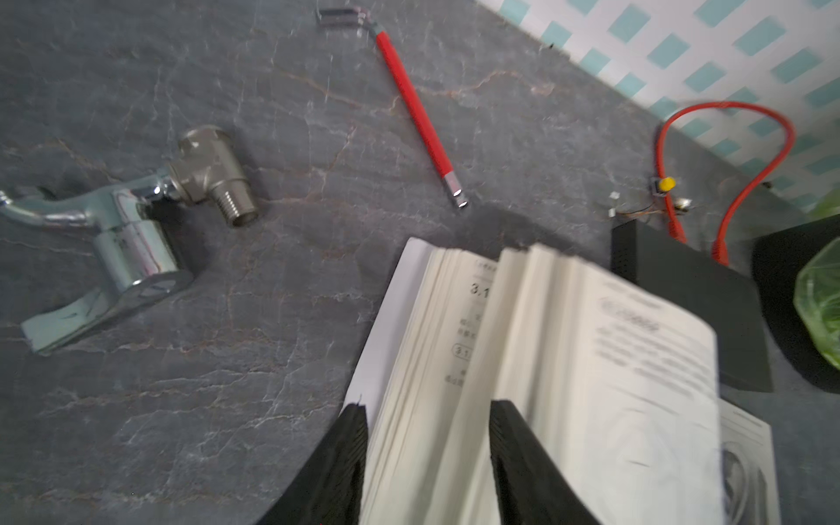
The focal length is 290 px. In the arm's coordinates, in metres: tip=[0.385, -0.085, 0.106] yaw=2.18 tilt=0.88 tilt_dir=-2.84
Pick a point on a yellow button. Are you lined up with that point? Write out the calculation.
Yellow button: pixel (666, 184)
Where the gripper would land if lowered straight down: (372, 398)
Offset right in the image: about 0.295 m
Offset up in the image: about 0.183 m
Image right, in the arm's axes = (cos(yaw), sin(yaw)) = (cos(2.18), sin(2.18)) = (-0.572, 0.820)
Image up, in the arm's axes = (-sin(yaw), cos(yaw)) = (-0.820, -0.572)
Move = offset right * image right + offset up * image up = 0.295 * (-0.572, 0.820) + 0.183 * (-0.820, -0.572) = (-0.319, 0.137) m
New position = tip + move = (0.385, -0.085) + (-0.319, 0.137) = (0.066, 0.052) m
Length of the move = sqrt((-0.319)^2 + 0.137^2) = 0.347 m
Lined up (within 0.02 m)? 0.347 >= 0.02, so no
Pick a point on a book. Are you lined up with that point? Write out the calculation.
Book: pixel (535, 330)
Where the gripper would land if lowered straight down: (372, 398)
Offset right in the image: about 0.079 m
Offset up in the image: about 0.033 m
Image right, in the arm's axes = (cos(yaw), sin(yaw)) = (cos(2.18), sin(2.18)) = (-0.572, 0.820)
Image up, in the arm's axes = (-sin(yaw), cos(yaw)) = (-0.820, -0.572)
Move = offset right * image right + offset up * image up = 0.079 * (-0.572, 0.820) + 0.033 * (-0.820, -0.572) = (-0.072, 0.046) m
New position = tip + move = (0.385, -0.085) + (-0.072, 0.046) = (0.313, -0.039) m
Length of the move = sqrt((-0.072)^2 + 0.046^2) = 0.085 m
Lined up (within 0.02 m)? 0.085 >= 0.02, so no
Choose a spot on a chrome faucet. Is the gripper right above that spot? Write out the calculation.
Chrome faucet: pixel (147, 274)
Where the gripper would land if lowered straight down: (372, 398)
Offset right in the image: about -0.115 m
Offset up in the image: about 0.054 m
Image right, in the arm's axes = (cos(yaw), sin(yaw)) = (cos(2.18), sin(2.18)) = (-0.572, 0.820)
Image up, in the arm's axes = (-sin(yaw), cos(yaw)) = (-0.820, -0.572)
Move = offset right * image right + offset up * image up = -0.115 * (-0.572, 0.820) + 0.054 * (-0.820, -0.572) = (0.021, -0.125) m
New position = tip + move = (0.385, -0.085) + (0.021, -0.125) = (0.406, -0.210) m
Length of the move = sqrt(0.021^2 + (-0.125)^2) = 0.127 m
Lined up (within 0.02 m)? 0.127 >= 0.02, so no
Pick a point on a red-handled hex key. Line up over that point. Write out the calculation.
Red-handled hex key: pixel (342, 17)
Where the gripper would land if lowered straight down: (372, 398)
Offset right in the image: about -0.042 m
Offset up in the image: about 0.275 m
Image right, in the arm's axes = (cos(yaw), sin(yaw)) = (cos(2.18), sin(2.18)) = (-0.572, 0.820)
Image up, in the arm's axes = (-sin(yaw), cos(yaw)) = (-0.820, -0.572)
Move = offset right * image right + offset up * image up = -0.042 * (-0.572, 0.820) + 0.275 * (-0.820, -0.572) = (-0.201, -0.192) m
New position = tip + move = (0.385, -0.085) + (-0.201, -0.192) = (0.184, -0.277) m
Length of the move = sqrt((-0.201)^2 + (-0.192)^2) = 0.278 m
Lined up already (within 0.02 m)? 0.278 >= 0.02, so no
